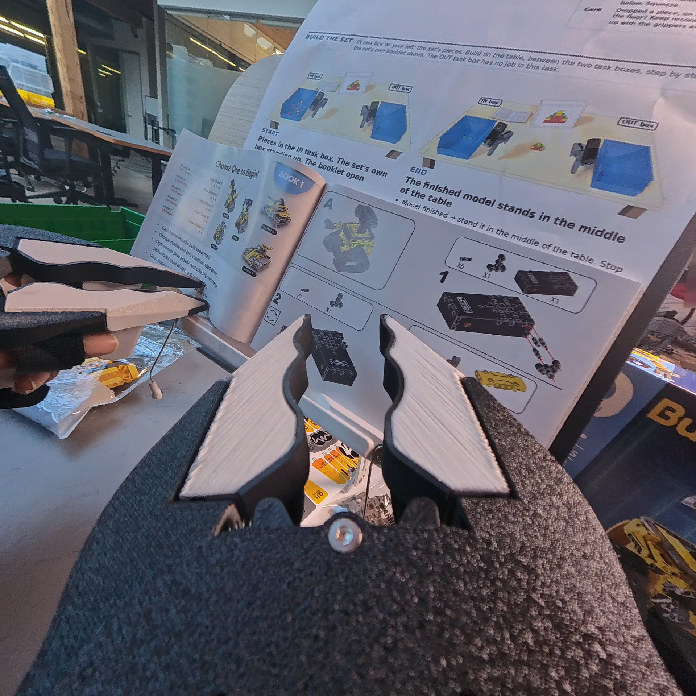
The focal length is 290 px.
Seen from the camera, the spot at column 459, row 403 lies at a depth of 3.4 in.
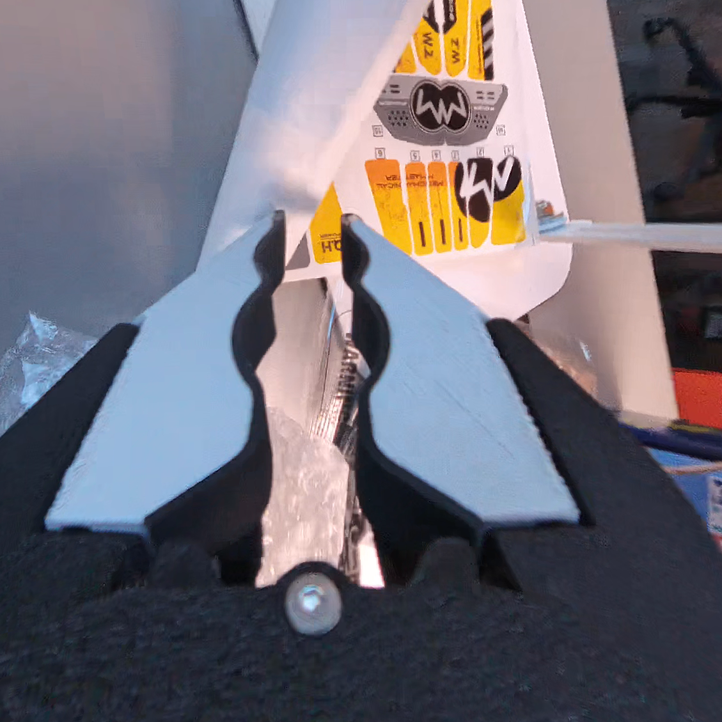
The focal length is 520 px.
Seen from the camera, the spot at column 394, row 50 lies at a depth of 5.1 in.
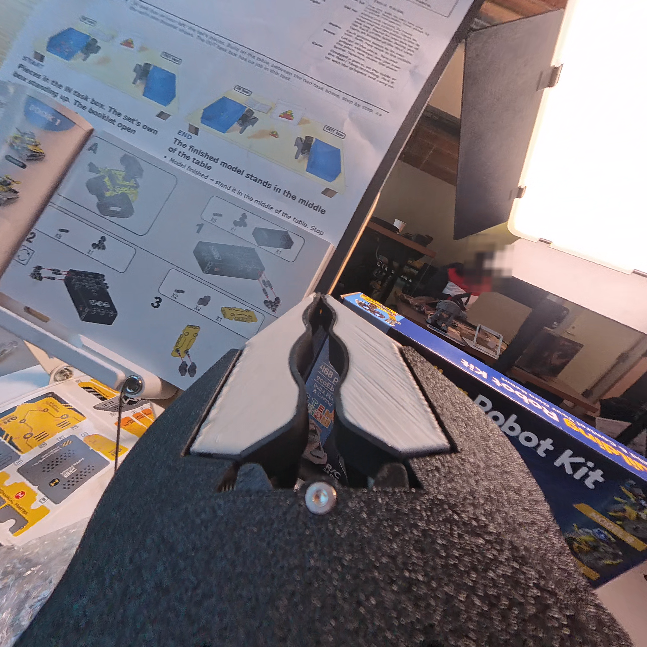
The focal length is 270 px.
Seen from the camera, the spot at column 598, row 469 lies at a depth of 8.4 in.
